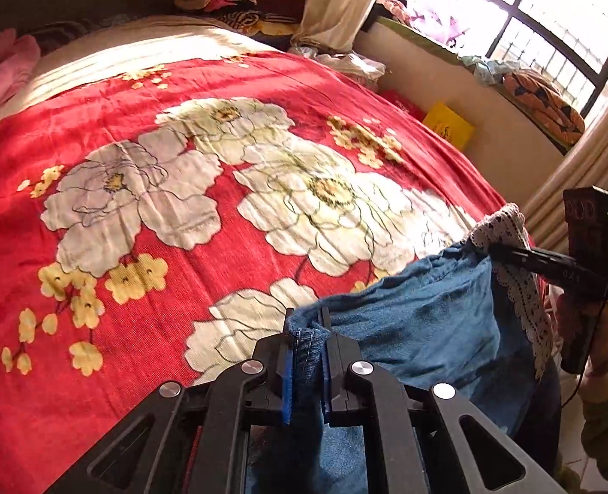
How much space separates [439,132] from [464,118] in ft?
0.781

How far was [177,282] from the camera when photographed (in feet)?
0.487

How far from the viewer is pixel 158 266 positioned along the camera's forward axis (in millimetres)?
150

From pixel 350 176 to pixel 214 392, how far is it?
0.240 m

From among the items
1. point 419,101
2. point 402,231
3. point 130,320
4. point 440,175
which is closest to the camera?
point 130,320

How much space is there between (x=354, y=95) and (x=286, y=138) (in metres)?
0.226

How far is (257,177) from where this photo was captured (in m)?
0.219

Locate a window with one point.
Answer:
(563, 26)

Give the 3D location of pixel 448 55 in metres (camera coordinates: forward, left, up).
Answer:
(1.065, -0.837, 1.120)

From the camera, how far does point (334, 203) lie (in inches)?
9.00

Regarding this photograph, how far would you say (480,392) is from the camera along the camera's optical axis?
0.509 feet

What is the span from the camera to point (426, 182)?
29.4cm

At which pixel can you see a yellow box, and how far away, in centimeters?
(449,125), 113.8 centimeters

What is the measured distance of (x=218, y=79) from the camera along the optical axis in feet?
1.120

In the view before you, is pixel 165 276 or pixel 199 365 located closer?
pixel 199 365

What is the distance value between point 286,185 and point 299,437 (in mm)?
188

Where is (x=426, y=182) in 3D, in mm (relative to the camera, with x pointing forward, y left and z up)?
(294, -150, 81)

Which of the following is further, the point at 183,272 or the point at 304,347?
the point at 183,272

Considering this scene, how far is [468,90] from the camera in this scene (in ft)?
3.586
